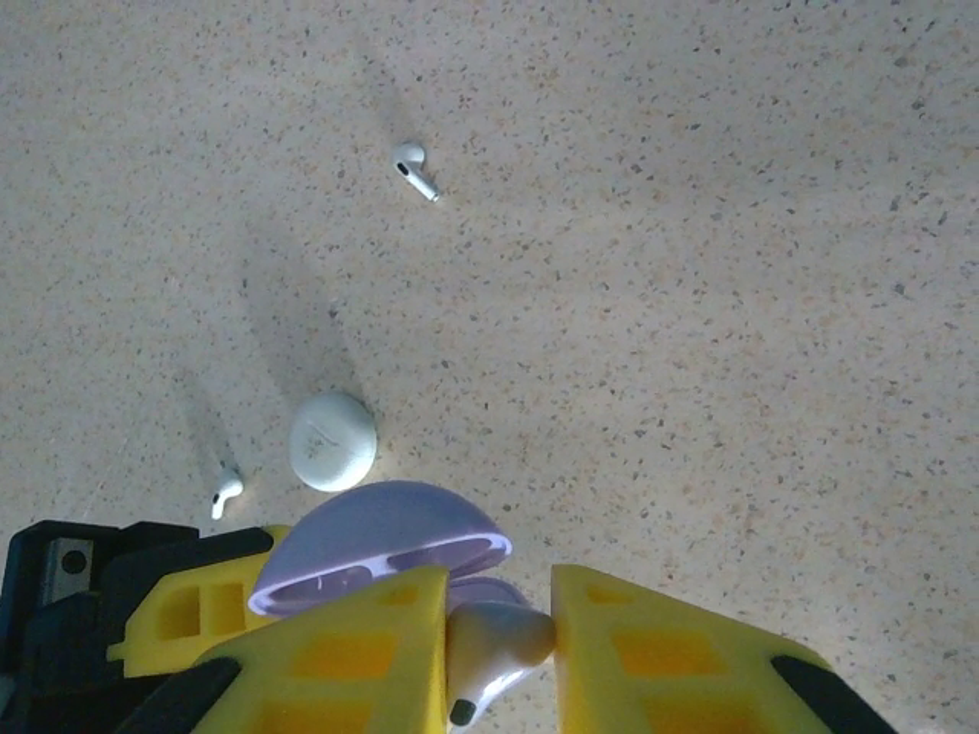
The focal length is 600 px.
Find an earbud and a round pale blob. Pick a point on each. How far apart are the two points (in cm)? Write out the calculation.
Earbud: pixel (409, 153), depth ≈ 29.0 cm
Round pale blob: pixel (334, 435), depth ≈ 29.2 cm
Difference in the image plane ≈ 14.1 cm
Depth difference = 29.2 - 29.0 = 0.2 cm
Straight-line distance = sqrt(difference in the image plane^2 + depth difference^2) = sqrt(14.1^2 + 0.2^2) = 14.1 cm
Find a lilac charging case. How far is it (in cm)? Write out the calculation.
Pixel: (383, 528)
Edges: (274, 550), (511, 543)
Span in the image = sqrt((511 - 274)^2 + (550 - 543)^2) = 237 px
True span ≈ 4.2 cm
Depth = focal length * true span / span in the image = 600 * 4.2 / 237 = 10.6 cm
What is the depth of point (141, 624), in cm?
12.5
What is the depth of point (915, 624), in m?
0.218
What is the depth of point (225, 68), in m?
0.348
